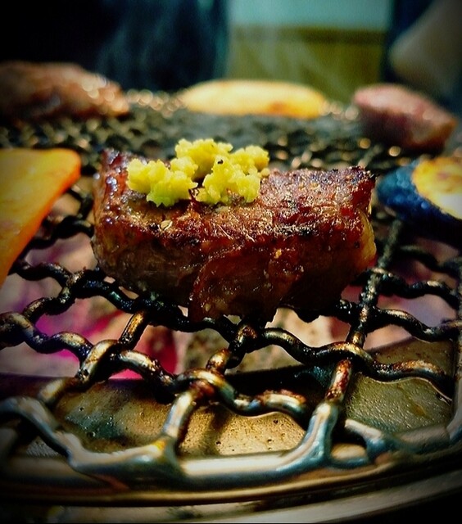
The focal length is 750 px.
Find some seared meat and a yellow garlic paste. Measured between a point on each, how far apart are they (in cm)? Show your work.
Seared meat: pixel (237, 242), depth ≈ 13.2 cm
Yellow garlic paste: pixel (201, 173), depth ≈ 14.7 cm
Gap across the image ≈ 1.6 cm
Depth gap = 14.7 - 13.2 = 1.5 cm
Straight-line distance = √(gap across the image² + depth gap²) = √(1.6² + 1.5²) = 2.2 cm
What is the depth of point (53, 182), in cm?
17.7
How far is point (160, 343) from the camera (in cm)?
16.5
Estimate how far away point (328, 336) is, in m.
0.163
